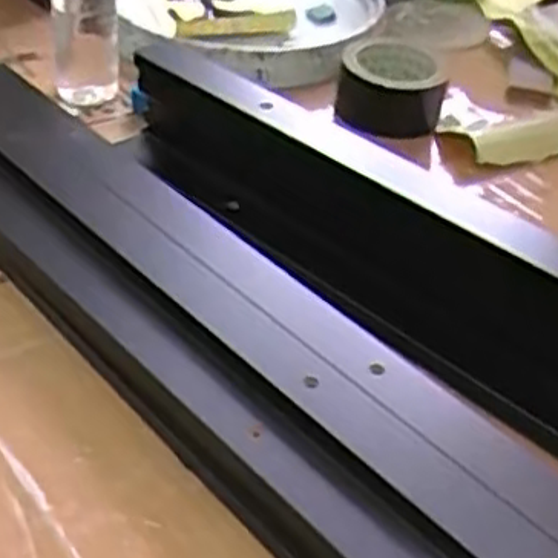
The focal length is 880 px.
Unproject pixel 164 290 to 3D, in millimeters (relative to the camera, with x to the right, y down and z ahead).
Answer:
(-69, 7, 528)

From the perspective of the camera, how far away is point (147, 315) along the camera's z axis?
0.524m

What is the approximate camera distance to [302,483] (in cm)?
45.0

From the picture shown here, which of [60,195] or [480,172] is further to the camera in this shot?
[480,172]

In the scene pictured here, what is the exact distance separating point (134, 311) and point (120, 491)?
0.113 m

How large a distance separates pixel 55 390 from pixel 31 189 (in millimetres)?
151

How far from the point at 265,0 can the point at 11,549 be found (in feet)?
1.997

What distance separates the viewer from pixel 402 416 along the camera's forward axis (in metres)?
0.495

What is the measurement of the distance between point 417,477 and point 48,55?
513 mm

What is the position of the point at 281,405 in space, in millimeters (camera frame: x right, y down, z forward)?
(1, 69, 478)

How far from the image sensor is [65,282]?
553 millimetres

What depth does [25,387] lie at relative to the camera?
51.7cm

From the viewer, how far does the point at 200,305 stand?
1.706ft

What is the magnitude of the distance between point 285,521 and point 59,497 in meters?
0.121

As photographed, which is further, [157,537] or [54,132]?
[54,132]

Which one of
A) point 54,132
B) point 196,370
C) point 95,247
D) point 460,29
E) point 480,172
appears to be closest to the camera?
point 196,370

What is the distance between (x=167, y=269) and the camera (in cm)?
53.7

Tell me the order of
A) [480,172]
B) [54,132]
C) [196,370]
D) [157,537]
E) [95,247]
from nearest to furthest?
[157,537] < [196,370] < [95,247] < [54,132] < [480,172]

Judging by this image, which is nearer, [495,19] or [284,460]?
[284,460]

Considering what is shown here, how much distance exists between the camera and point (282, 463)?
460 millimetres

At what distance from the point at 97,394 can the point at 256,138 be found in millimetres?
215

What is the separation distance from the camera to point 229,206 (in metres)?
0.648

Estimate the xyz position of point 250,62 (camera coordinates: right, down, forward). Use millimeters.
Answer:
(-26, -195, 803)
